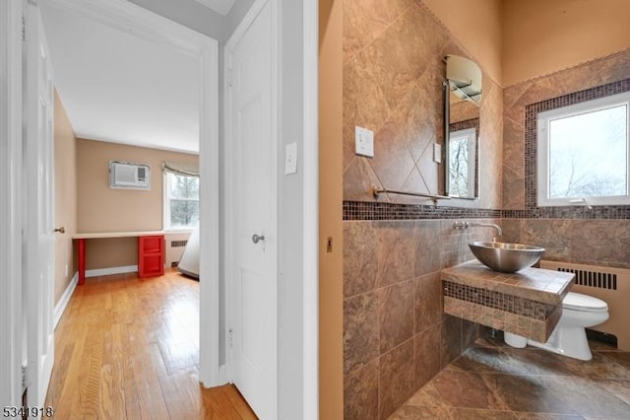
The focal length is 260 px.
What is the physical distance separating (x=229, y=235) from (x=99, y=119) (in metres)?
3.37

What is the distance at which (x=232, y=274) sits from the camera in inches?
65.9

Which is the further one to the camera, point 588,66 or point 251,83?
point 588,66

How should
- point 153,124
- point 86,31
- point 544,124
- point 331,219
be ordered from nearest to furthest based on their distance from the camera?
point 331,219 → point 86,31 → point 544,124 → point 153,124

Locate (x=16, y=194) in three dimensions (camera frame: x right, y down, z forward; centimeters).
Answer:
(-126, -6, 111)

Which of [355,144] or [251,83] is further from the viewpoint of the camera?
[251,83]

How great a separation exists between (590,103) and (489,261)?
67.2 inches

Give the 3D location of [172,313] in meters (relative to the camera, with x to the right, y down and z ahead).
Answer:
(-1.54, 1.11, 2.85)

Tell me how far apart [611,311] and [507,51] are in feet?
7.79

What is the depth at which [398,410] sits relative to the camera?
1.41m

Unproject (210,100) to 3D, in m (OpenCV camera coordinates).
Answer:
(-0.67, -0.70, 1.69)

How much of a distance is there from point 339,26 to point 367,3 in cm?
31

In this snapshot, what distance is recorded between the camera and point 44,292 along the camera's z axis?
1.55 meters

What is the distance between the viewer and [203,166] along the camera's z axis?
1694 millimetres

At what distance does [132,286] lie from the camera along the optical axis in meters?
3.84

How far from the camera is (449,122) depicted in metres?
1.78

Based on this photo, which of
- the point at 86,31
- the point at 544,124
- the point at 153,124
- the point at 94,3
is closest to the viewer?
the point at 94,3

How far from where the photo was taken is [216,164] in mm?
1673

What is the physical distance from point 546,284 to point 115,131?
17.5 ft

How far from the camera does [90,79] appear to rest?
8.43 ft

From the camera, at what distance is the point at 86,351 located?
204 centimetres

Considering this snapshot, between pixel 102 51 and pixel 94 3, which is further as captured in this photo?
pixel 102 51

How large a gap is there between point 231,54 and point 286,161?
104 cm
